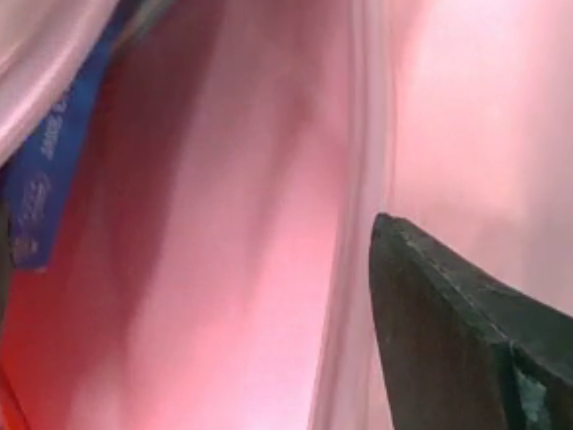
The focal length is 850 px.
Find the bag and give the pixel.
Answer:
(228, 313)

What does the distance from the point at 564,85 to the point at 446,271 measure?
7.2cm

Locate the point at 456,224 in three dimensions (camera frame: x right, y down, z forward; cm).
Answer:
(3.3, 0.2, 17.5)

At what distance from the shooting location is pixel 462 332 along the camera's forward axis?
0.101 meters

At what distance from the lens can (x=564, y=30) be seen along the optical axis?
0.554ft

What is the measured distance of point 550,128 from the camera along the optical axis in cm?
17.1

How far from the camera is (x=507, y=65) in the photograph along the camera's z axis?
171 millimetres

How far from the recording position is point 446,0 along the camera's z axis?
17.3cm

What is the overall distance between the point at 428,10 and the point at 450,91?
17mm

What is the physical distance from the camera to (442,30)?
0.174m

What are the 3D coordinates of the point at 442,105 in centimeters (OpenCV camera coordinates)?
(3.1, -2.3, 17.5)

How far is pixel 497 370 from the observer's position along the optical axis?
9.0 centimetres

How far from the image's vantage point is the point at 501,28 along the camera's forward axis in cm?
17.0
